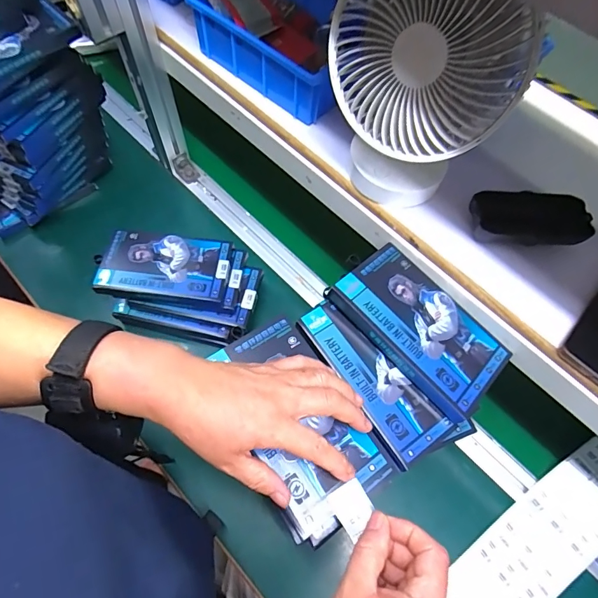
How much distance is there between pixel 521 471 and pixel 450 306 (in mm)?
284

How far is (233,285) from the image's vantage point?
0.545 m

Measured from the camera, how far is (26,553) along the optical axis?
0.173m

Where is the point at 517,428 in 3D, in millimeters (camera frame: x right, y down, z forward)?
(293, 174, 541)

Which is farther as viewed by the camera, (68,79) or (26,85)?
(68,79)

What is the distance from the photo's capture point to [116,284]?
20.45 inches

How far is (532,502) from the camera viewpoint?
50.5 cm

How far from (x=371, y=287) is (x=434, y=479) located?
290 mm

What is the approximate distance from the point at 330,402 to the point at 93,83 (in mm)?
585

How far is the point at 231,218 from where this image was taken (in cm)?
67.8

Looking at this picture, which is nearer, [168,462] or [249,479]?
[249,479]

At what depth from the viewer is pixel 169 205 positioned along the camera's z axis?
2.287 feet

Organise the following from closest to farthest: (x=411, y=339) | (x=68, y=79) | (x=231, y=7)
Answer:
1. (x=411, y=339)
2. (x=231, y=7)
3. (x=68, y=79)

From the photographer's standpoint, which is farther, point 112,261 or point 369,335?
point 112,261

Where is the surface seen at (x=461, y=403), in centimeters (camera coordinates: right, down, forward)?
(14.2, 9.1, 35.3)

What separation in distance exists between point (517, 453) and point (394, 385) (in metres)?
0.285

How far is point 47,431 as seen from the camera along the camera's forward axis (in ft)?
0.724

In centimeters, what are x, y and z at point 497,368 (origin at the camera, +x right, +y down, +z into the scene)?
(18.8, 6.6, 38.2)

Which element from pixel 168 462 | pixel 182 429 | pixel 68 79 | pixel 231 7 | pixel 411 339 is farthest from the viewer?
pixel 68 79

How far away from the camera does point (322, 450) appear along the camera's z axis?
0.976 ft

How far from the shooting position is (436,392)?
1.177ft

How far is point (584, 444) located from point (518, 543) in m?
0.150

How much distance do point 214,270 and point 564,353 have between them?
39.9 centimetres
